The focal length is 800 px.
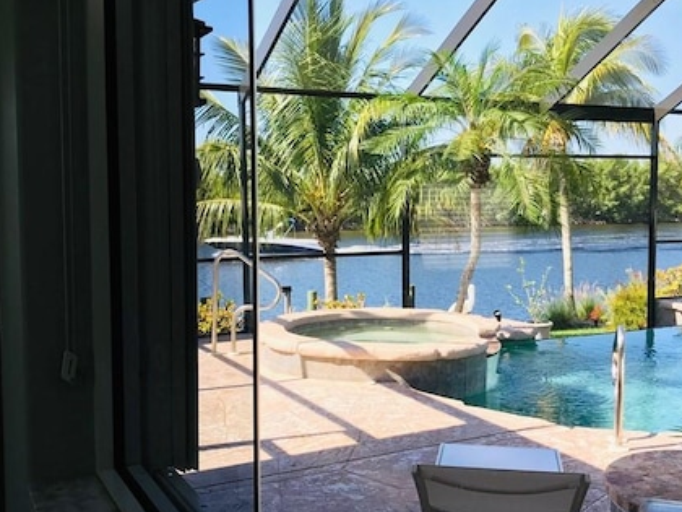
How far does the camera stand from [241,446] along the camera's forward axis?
142 centimetres

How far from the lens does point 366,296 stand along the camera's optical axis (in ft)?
32.4

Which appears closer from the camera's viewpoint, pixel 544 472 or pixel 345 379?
pixel 544 472

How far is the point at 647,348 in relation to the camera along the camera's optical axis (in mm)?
9953

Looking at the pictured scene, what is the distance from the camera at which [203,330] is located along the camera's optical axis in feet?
5.27

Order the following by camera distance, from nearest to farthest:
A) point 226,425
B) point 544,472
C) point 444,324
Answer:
1. point 226,425
2. point 544,472
3. point 444,324

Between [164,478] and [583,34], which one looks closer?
[164,478]

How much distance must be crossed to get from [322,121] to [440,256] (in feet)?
7.81

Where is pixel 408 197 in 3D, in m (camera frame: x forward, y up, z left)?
(10.11, 0.74, -0.86)

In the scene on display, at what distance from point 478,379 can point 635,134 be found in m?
5.95

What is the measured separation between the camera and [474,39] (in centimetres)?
1027

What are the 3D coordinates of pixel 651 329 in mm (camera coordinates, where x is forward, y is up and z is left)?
(11419, -1054, -4484)

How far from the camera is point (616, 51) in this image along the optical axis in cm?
1142

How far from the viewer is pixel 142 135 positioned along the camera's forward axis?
1789 mm

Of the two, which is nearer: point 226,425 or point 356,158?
point 226,425

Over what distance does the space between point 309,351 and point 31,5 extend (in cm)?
526

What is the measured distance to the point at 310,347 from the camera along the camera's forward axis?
6922mm

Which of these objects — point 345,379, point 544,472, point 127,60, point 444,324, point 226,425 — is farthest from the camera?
point 444,324

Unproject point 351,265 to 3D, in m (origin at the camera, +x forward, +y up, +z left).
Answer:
(10.01, -0.12, -0.13)

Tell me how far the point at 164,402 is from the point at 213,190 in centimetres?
58

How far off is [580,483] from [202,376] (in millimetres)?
1938

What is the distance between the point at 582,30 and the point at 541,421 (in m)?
7.15

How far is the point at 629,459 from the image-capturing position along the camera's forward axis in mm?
3642
